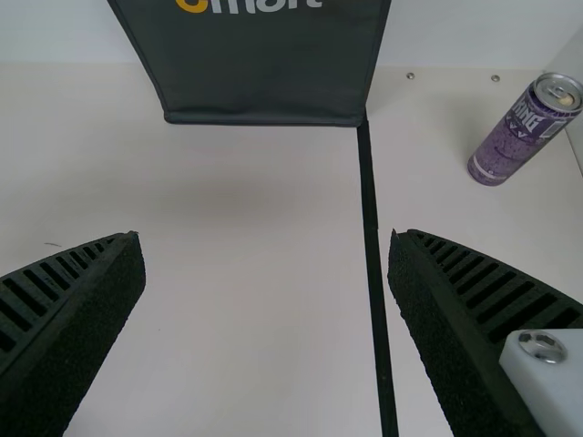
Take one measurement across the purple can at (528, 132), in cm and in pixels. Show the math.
True span ~ 5.9 cm
Edges: (507, 111), (543, 147)
Span in pixels = sqrt((543 - 507)**2 + (147 - 111)**2) = 51 px
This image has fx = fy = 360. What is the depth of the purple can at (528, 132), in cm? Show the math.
Depth = focal length * true span / span in pixels = 360 * 5.9 / 51 = 41.6 cm
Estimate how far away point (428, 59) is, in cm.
58.6
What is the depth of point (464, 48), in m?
0.565
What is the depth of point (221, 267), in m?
0.448
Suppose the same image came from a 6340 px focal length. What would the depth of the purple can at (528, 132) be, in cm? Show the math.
Depth = focal length * true span / span in pixels = 6340 * 5.9 / 51 = 733.5 cm
